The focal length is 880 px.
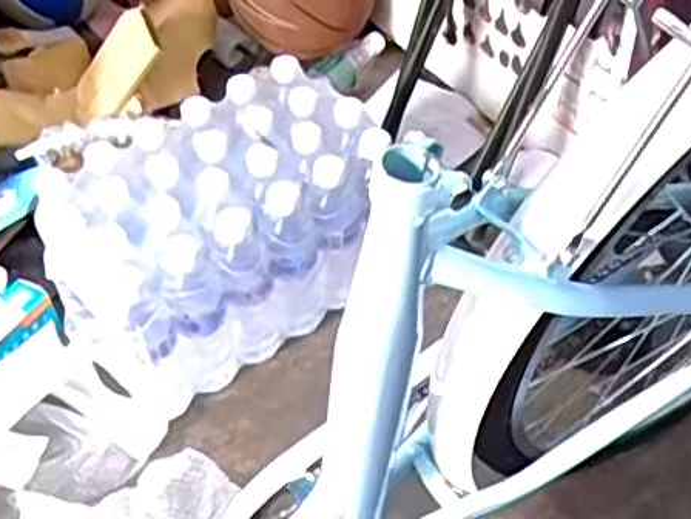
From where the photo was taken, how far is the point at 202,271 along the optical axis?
899 mm

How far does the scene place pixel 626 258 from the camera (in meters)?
0.732

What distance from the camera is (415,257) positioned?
0.436 metres

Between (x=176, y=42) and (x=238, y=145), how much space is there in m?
0.332

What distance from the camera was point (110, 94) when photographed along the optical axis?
1259mm

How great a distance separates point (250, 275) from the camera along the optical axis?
3.050 feet

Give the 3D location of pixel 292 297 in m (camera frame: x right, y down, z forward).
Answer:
(-0.061, 0.043, 1.007)

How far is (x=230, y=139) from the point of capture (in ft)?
3.317

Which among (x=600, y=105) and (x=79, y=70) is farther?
(x=79, y=70)

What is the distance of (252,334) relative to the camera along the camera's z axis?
3.294ft

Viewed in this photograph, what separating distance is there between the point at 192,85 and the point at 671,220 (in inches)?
31.47

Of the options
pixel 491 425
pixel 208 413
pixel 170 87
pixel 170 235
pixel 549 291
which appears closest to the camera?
pixel 549 291

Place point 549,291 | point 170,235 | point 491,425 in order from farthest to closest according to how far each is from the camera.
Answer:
1. point 170,235
2. point 491,425
3. point 549,291

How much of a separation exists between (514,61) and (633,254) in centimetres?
53.6

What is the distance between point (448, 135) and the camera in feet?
4.296

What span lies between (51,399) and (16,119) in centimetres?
45.5

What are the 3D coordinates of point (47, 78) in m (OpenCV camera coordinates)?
(-0.439, -0.267, 1.306)

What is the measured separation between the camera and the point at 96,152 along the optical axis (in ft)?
3.202

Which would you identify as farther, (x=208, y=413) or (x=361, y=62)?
(x=361, y=62)

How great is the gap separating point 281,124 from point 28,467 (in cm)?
46.0

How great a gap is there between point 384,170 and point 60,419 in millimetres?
673

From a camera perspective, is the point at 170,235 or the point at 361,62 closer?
the point at 170,235

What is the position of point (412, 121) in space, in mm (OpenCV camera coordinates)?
(102, -210, 1331)
